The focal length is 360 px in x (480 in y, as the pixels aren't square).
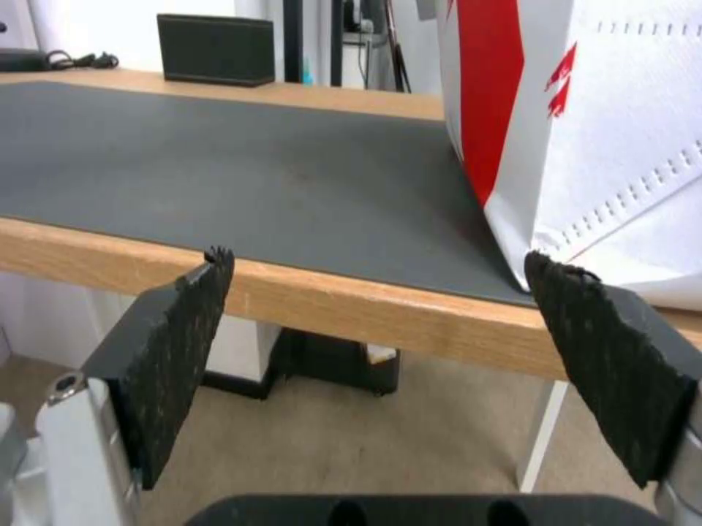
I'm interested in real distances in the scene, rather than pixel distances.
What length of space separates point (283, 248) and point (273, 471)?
91.4 cm

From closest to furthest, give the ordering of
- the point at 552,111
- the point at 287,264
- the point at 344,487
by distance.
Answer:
the point at 552,111, the point at 287,264, the point at 344,487

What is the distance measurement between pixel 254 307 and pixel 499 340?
0.15 m

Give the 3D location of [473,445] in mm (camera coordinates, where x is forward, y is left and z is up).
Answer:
(1124, -379, -429)

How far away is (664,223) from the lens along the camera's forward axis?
0.607ft

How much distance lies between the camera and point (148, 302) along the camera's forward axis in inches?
3.73

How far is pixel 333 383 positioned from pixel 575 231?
3.711ft

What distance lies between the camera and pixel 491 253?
0.25 meters

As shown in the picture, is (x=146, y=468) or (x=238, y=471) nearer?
(x=146, y=468)

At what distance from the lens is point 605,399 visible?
0.304 ft

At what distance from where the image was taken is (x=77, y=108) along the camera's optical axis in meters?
0.52

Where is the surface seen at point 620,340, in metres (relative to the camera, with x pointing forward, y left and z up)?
(0.088, -0.066, -0.014)

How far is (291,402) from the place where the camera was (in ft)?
3.95

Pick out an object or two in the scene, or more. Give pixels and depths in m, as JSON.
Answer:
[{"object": "mat", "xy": [219, 168], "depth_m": 0.358}]

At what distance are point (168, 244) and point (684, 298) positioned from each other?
0.32m

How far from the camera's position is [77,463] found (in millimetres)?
64

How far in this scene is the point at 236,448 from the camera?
1.07m

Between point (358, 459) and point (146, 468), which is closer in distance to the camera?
point (146, 468)
